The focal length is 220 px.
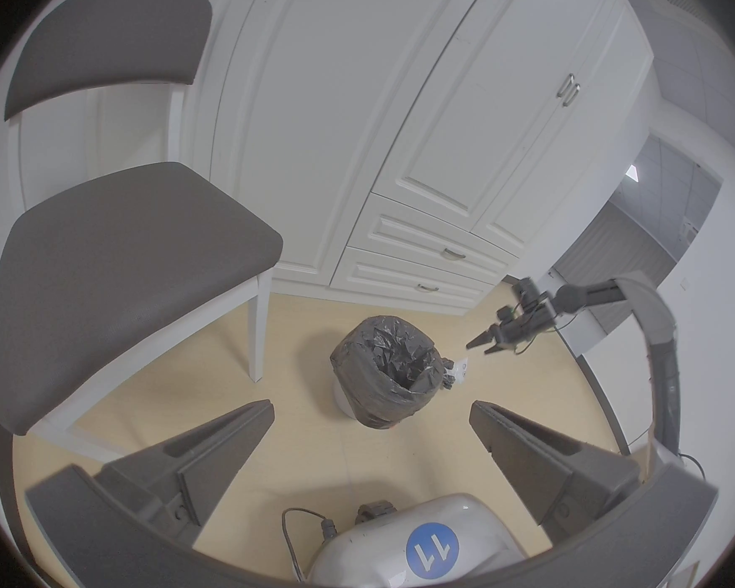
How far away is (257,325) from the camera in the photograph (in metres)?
0.36

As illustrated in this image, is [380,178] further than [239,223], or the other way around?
[380,178]

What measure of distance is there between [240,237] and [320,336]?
52.1 centimetres

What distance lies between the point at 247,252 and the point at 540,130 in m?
0.84

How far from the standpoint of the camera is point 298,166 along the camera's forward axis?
46.0 centimetres

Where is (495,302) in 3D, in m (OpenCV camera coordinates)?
(1.011, 0.061, 1.556)

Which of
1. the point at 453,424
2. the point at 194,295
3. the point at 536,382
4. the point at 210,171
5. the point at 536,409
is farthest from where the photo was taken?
the point at 536,382

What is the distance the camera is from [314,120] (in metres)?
0.39

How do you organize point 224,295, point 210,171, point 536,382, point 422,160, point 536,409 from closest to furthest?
point 224,295 < point 210,171 < point 422,160 < point 536,409 < point 536,382

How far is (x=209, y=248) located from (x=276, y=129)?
355 millimetres

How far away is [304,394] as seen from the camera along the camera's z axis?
21.90 inches

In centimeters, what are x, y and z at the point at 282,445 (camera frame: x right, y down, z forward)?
(-20.7, 36.6, 43.9)

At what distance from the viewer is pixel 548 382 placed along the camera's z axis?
1.10 metres

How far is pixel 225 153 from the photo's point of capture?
38.8 cm

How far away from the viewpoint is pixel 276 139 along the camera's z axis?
401mm

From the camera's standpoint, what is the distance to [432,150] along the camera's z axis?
487 mm

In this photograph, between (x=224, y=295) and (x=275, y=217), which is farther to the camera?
(x=275, y=217)

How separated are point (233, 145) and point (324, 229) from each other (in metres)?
0.32

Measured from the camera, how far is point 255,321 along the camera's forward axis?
1.145 ft

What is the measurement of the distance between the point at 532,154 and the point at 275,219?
81.7cm

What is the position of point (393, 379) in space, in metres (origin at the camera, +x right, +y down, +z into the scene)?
(0.063, 0.206, 0.500)

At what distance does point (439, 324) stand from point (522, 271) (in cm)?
158.9

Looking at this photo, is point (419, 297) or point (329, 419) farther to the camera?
point (419, 297)
